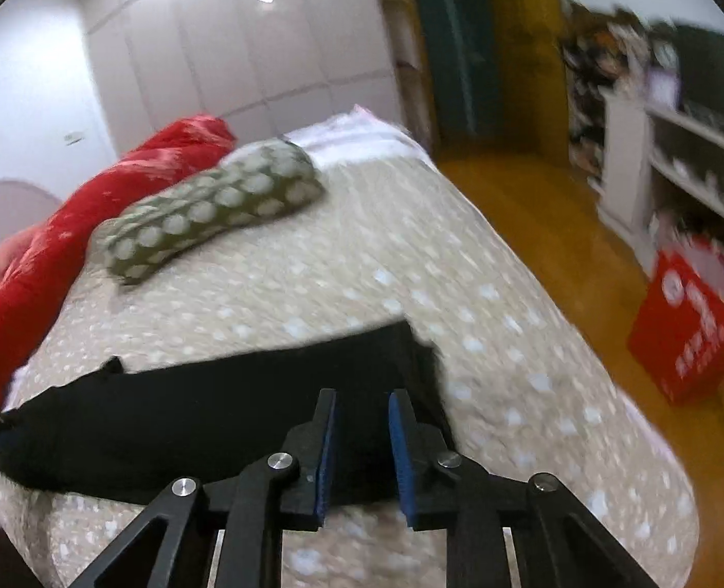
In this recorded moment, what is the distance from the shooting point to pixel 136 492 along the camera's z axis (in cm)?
15.9

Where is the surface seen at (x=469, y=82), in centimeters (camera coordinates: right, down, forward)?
(105.4, -211.1, 250.3)

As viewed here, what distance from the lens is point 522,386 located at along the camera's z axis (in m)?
0.19

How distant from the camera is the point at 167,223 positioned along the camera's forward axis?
43.0 centimetres

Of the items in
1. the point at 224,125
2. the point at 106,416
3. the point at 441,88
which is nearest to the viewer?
the point at 106,416

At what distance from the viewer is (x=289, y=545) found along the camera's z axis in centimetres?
13.6

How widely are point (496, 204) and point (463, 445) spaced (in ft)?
5.96

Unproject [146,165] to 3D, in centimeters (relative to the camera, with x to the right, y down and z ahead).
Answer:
(-65.5, -41.1, 75.4)

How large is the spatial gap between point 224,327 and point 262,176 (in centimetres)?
25.7

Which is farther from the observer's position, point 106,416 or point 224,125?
point 224,125

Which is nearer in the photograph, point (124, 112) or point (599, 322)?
point (599, 322)

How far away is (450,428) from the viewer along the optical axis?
180mm

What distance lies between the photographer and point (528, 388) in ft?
0.62

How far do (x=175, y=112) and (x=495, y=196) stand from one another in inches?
87.94

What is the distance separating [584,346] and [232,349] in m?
0.30

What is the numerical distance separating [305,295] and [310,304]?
0.02 m

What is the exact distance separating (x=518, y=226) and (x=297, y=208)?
1.36 meters

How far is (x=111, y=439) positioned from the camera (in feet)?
0.62

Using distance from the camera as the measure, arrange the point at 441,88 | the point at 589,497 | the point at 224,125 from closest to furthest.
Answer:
1. the point at 589,497
2. the point at 224,125
3. the point at 441,88

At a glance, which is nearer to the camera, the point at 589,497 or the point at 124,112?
the point at 589,497

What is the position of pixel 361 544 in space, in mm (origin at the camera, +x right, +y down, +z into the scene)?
(0, 135, 133)

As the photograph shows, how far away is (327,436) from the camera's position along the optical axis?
84mm

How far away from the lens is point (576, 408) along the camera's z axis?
0.17m
